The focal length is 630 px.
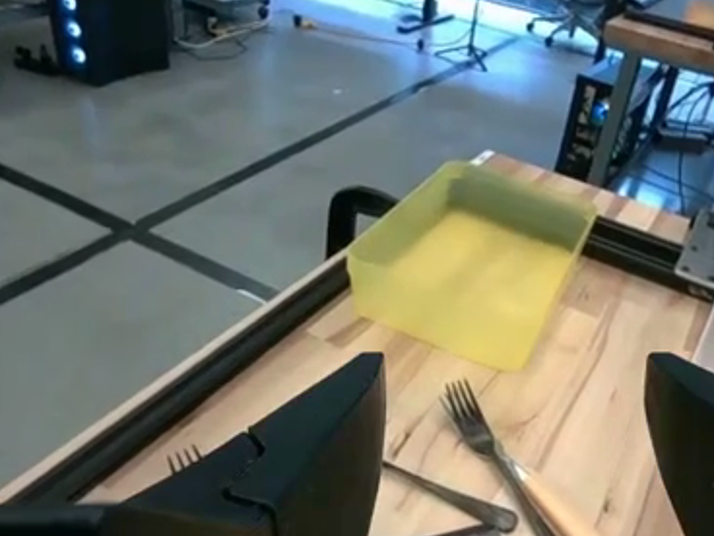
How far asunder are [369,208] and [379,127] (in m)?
2.401

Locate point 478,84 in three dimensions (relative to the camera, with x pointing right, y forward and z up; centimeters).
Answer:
(71.1, 360.7, 107.0)

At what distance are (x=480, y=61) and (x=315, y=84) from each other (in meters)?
1.203

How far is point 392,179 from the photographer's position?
258.7 cm

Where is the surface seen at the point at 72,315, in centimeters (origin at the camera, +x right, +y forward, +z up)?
(-75.3, 182.9, -12.9)

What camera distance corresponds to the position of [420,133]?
9.814ft

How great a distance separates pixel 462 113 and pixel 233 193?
4.550 feet

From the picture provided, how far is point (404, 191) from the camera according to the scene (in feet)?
8.258

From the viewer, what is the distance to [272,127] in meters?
2.930

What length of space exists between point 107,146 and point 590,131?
1.930 meters

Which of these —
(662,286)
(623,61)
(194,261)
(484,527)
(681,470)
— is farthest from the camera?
(194,261)

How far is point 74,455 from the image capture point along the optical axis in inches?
17.42

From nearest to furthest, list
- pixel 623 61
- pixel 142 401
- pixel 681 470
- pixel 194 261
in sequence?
pixel 681 470 < pixel 142 401 < pixel 623 61 < pixel 194 261

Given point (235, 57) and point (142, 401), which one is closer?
point (142, 401)

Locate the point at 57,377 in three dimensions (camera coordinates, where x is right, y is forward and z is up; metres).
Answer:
(-0.711, 1.640, -0.265)

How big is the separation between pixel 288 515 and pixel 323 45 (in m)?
4.103

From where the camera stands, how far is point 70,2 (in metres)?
2.967

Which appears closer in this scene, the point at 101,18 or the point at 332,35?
the point at 101,18

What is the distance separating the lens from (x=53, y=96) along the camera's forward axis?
9.912ft

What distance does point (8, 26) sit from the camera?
3271 millimetres

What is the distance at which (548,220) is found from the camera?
71.3cm

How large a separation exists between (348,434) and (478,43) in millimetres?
4498

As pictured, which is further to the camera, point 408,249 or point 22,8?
point 22,8
